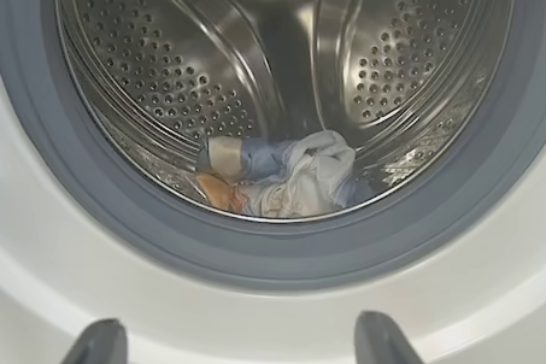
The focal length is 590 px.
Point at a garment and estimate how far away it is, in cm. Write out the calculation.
Pixel: (276, 181)
Opposite edges: (198, 181), (352, 171)
Size in the image = √((352 − 198)² + (181 − 171)²) = 154 px
Actual size ≈ 14.0 cm
Distance from the camera = focal length × actual size / size in the image = 590 × 14.0 / 154 = 53.6 cm
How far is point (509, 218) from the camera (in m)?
0.397
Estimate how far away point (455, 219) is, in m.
0.395
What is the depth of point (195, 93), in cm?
59.2
